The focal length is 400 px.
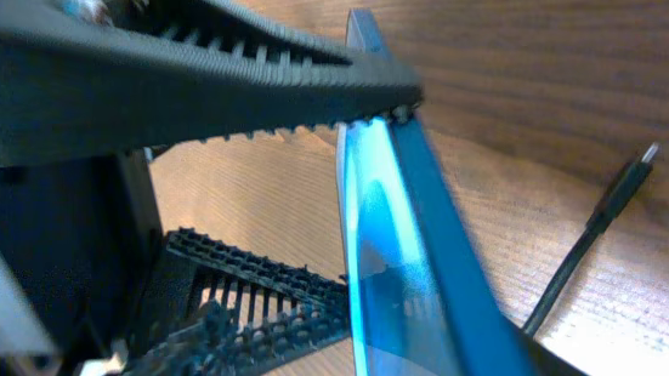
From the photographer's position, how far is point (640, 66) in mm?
152

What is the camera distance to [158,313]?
0.123 m

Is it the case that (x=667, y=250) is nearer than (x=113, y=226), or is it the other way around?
(x=113, y=226)

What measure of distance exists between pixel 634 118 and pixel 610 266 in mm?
57

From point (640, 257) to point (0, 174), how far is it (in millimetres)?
187

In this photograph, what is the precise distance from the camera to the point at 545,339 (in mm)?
165

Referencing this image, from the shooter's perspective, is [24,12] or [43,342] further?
[43,342]

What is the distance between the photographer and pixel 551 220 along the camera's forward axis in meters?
0.169

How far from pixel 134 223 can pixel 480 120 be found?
16.2cm

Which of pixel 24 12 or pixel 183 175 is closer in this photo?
pixel 24 12

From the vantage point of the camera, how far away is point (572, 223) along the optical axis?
0.163m

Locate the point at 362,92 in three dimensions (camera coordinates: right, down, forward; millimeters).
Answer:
(5, -17, 71)

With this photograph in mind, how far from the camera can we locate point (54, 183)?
0.078 meters

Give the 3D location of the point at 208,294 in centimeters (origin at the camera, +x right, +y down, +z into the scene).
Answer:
(-4.5, 3.8, 13.9)

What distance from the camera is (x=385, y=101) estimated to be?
0.074 meters

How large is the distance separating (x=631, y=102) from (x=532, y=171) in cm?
4.4

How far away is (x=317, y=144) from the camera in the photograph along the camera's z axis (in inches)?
11.54

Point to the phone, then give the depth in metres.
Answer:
(421, 248), 0.055 metres
